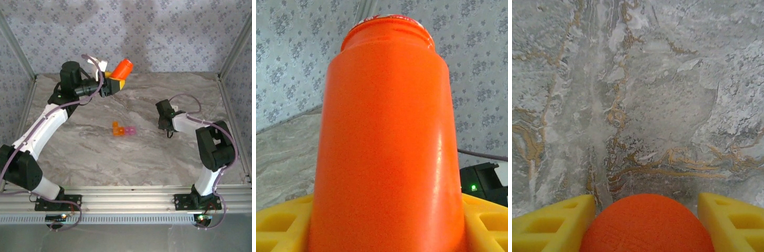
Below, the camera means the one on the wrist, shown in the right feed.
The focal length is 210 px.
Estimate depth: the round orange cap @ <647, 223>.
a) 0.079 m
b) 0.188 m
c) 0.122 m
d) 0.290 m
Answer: a)
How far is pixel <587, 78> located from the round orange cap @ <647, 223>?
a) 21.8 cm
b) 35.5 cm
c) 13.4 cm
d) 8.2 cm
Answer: d)
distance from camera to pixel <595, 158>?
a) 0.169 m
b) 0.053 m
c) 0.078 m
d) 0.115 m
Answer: d)
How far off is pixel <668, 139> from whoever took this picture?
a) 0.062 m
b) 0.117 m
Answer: b)
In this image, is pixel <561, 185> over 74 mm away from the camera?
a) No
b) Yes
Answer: b)
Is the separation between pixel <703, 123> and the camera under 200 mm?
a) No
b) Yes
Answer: b)
